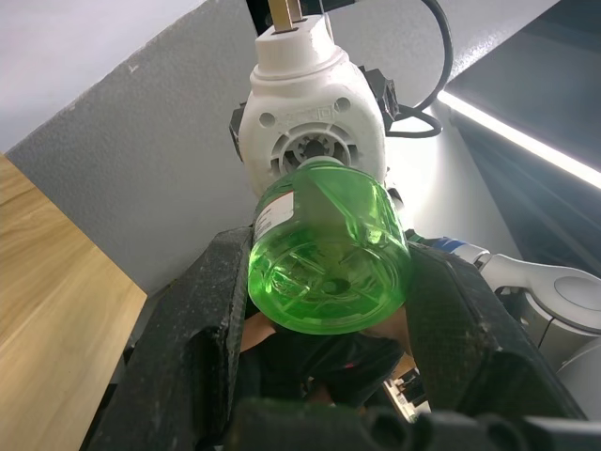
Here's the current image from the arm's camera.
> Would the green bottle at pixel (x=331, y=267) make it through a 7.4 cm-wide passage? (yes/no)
yes
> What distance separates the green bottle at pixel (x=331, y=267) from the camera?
3.5 in, roughly.
